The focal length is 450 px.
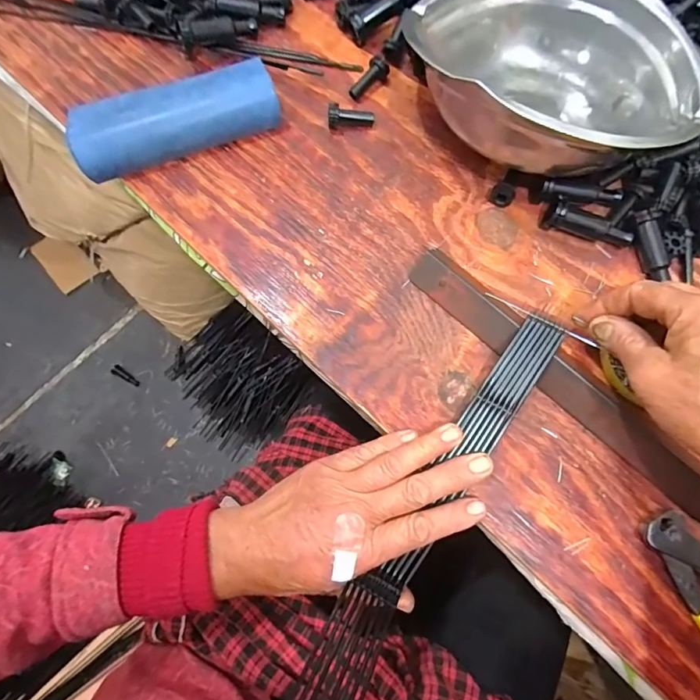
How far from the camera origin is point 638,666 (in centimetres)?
28.2

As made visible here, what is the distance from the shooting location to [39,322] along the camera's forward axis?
3.704 ft

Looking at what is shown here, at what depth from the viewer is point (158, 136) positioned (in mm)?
362

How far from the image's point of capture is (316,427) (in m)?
0.502

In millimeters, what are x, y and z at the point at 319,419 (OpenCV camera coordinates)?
(-34, 80, 510)

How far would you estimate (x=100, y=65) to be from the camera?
1.339ft

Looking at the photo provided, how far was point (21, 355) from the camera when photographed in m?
1.102

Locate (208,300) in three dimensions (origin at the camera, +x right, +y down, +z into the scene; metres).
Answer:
(-0.308, -0.107, 0.993)

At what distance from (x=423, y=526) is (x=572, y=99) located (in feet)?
1.182

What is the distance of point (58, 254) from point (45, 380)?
34.0 cm

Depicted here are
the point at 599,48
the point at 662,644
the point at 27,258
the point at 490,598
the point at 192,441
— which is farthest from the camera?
the point at 27,258

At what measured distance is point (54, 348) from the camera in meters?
1.111

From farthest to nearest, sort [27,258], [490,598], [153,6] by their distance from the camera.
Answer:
[27,258]
[490,598]
[153,6]

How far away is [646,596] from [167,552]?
1.029ft

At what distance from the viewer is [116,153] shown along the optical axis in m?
0.362

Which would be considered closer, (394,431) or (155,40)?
(394,431)

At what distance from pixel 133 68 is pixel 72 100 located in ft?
0.194

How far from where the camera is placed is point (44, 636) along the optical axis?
269 millimetres

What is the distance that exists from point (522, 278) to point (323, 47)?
27.5 centimetres

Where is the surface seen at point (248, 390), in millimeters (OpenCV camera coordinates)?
(-211, 85, 948)

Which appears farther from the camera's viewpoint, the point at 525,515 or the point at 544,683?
the point at 544,683

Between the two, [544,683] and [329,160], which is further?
[544,683]

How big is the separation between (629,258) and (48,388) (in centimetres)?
120.4
